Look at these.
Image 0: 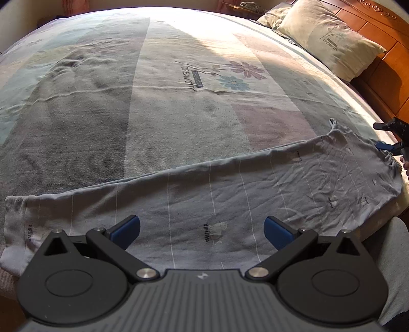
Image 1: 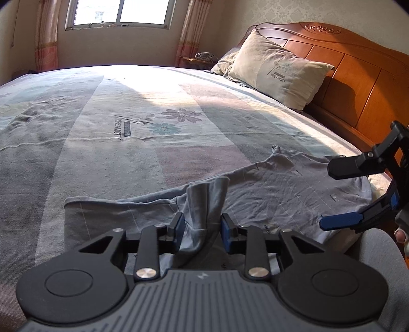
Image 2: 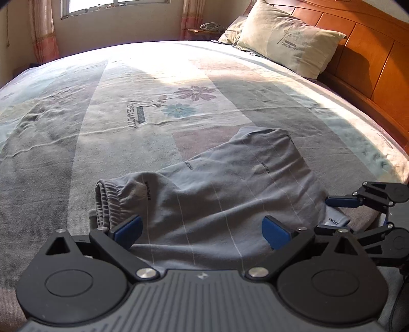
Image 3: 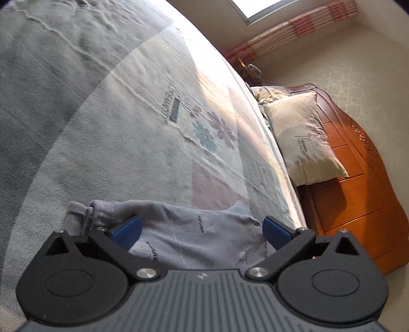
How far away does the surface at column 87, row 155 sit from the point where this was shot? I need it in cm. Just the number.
14.5
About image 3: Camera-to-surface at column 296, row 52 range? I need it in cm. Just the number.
201.3
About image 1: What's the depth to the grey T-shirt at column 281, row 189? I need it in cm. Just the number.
30.2
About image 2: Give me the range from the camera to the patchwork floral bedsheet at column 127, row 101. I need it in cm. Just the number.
39.8
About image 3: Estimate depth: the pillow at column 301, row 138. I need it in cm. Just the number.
98.1
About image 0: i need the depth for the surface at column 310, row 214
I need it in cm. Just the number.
21.9
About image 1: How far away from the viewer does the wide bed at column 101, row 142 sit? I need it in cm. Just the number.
31.0
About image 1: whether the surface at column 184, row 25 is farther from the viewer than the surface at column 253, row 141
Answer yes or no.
yes
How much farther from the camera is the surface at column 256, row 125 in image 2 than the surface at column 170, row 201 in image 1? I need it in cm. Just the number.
15.8
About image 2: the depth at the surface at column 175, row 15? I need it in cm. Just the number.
178.6
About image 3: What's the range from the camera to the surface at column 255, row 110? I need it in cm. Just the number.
109.7
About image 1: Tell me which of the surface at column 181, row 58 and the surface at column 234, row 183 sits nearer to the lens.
surface at column 234, row 183
